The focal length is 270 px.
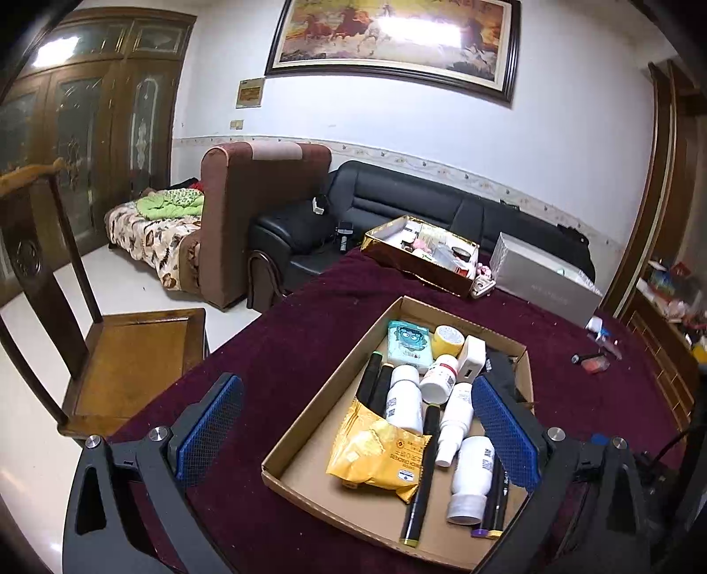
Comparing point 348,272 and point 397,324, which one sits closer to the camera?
point 397,324

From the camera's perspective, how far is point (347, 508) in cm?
15.9

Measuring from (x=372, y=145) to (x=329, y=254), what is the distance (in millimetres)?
901

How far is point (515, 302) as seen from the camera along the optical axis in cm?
51.8

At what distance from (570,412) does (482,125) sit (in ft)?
5.609

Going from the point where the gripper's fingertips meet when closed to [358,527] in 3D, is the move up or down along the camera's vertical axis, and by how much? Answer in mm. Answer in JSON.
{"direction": "down", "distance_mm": 104}

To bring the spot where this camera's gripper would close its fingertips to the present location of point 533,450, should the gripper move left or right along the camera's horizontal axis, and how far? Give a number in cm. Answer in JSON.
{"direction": "right", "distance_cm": 5.1}

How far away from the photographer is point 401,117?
4.854 feet

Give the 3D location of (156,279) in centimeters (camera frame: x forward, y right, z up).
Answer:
(152.4, -139.2, 13.6)

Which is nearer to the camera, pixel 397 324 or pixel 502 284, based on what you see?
pixel 397 324

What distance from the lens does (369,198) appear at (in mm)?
1553

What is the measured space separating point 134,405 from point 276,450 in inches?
18.50

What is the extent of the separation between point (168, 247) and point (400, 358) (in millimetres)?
1578

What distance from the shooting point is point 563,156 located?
3.875 feet

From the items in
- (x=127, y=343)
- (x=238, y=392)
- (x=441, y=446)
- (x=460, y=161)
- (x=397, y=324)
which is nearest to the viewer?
(x=238, y=392)

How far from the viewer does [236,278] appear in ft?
4.509

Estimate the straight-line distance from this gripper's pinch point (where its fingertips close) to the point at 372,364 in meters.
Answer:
0.154

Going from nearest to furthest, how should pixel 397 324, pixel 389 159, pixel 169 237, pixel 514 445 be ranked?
pixel 514 445, pixel 397 324, pixel 169 237, pixel 389 159

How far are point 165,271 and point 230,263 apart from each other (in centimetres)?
51.1

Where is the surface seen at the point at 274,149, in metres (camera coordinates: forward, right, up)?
(1.206, -0.418, 0.775)

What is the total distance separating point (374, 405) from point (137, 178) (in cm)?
313.2

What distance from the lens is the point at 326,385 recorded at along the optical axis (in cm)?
22.0

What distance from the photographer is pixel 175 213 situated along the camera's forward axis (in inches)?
59.52

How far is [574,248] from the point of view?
124.4 cm

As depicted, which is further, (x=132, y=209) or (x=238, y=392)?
(x=132, y=209)

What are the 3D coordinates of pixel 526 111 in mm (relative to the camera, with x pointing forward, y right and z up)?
(1148, 1083, 1190)

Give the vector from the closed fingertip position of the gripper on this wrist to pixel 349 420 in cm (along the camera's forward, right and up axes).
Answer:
(6.1, -0.4, -5.7)
